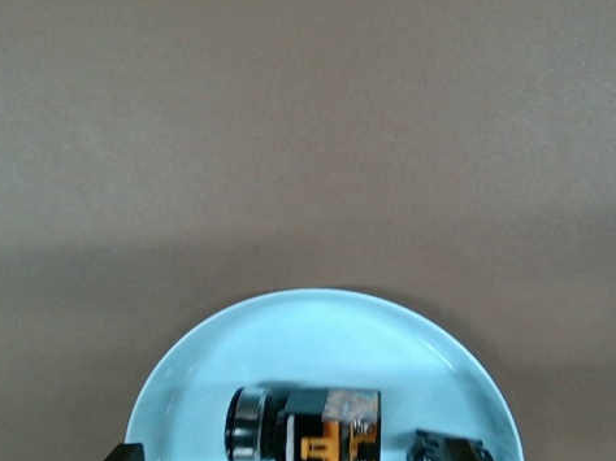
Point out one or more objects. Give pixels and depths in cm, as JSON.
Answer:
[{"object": "plate", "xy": [325, 340], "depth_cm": 23.4}, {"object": "orange switch", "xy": [306, 431], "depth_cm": 20.5}]

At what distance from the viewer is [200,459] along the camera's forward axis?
245 mm

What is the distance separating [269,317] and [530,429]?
13.6 cm

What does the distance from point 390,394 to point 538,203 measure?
0.364ft

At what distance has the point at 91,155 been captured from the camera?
0.801 ft

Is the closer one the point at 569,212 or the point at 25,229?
the point at 569,212

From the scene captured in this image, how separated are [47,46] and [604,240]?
0.271 metres

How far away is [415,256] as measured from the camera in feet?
0.755

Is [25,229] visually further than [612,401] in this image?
Yes

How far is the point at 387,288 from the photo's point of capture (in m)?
0.233

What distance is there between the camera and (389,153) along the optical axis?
228mm

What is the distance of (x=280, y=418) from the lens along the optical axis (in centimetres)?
20.7

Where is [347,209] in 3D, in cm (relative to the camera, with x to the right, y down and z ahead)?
(1.8, -0.9, 23.2)

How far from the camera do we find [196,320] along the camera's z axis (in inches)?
9.63

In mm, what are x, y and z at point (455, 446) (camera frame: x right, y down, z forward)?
(42, 61, 137)

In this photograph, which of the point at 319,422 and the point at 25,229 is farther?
the point at 25,229

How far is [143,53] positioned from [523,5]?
16.9 cm

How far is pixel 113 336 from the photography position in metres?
0.250
